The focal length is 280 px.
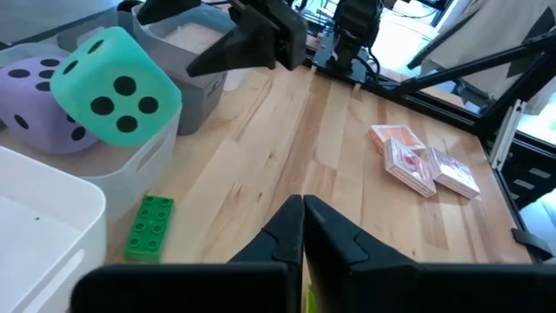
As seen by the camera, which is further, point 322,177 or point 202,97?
point 322,177

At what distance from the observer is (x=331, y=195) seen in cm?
39.8

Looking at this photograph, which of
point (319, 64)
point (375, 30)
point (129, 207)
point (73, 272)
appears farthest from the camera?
point (319, 64)

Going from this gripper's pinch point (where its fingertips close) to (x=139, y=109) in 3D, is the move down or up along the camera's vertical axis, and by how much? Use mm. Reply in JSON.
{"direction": "up", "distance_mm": 63}

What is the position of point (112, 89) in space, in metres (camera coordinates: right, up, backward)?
(-0.141, 0.059, -0.235)

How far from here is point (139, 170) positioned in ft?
0.937

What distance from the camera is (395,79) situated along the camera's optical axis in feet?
2.284

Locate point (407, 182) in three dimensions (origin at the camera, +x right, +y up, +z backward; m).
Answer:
(0.199, -0.036, -0.439)

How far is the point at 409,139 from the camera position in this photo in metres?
0.523

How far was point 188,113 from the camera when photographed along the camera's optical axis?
14.52 inches

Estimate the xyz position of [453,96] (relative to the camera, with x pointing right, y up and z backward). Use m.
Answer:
(0.451, 0.163, -0.723)

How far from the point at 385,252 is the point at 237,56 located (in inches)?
8.94

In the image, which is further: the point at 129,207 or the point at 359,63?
the point at 359,63

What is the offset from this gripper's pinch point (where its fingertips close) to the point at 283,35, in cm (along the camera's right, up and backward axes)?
(-0.7, 12.3, -12.6)

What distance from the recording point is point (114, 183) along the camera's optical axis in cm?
25.1

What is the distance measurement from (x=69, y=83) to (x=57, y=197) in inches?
3.96

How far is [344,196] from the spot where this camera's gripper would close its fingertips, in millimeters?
306

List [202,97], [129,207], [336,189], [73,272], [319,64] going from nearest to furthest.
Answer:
[73,272] → [129,207] → [202,97] → [336,189] → [319,64]

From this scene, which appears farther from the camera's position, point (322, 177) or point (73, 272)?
point (322, 177)

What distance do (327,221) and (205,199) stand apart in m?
0.277

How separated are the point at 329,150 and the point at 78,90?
345mm

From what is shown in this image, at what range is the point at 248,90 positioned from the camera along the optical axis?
20.42 inches

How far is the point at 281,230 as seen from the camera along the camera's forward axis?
7.4cm

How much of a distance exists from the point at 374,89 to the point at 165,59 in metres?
0.446

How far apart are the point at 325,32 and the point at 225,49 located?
1.854 ft

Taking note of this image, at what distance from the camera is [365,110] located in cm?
58.4

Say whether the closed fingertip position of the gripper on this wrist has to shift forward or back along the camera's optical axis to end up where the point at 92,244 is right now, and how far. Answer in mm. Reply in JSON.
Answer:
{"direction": "forward", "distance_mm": 108}
